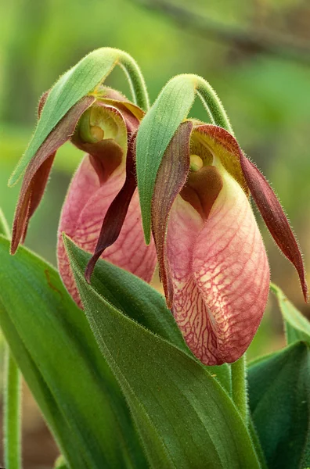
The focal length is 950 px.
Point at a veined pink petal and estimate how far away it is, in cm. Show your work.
Position in the image: (218, 274)
Edge pixels: (219, 363), (221, 171)
Size in pixels = sqrt((221 - 219)^2 + (363 - 171)^2) = 192 px
Physical size: about 5.3 cm
Distance = focal length * physical size / size in pixels = 950 * 5.3 / 192 = 26.2 cm
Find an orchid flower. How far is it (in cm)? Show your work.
Position in the image: (207, 222)
Edge pixels: (176, 76), (237, 358)
Size in pixels = sqrt((237 - 176)^2 + (358 - 76)^2) = 289 px
Physical size: about 7.9 cm
Distance = focal length * physical size / size in pixels = 950 * 7.9 / 289 = 26.0 cm
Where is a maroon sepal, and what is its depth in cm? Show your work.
Position in the image: (169, 194)
Edge pixels: (167, 305), (182, 123)
Size in pixels = sqrt((182 - 167)^2 + (305 - 123)^2) = 183 px
Physical size: about 4.8 cm
Distance = focal length * physical size / size in pixels = 950 * 4.8 / 183 = 24.9 cm
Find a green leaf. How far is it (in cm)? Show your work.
Position in the image: (167, 127)
Edge pixels: (145, 240), (197, 76)
Size in pixels = sqrt((197 - 145)^2 + (240 - 76)^2) = 172 px
Physical size: about 4.5 cm
Distance = focal length * physical size / size in pixels = 950 * 4.5 / 172 = 24.9 cm
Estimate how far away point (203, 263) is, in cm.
25.9
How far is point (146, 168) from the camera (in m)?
0.245
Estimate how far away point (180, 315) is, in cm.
26.5
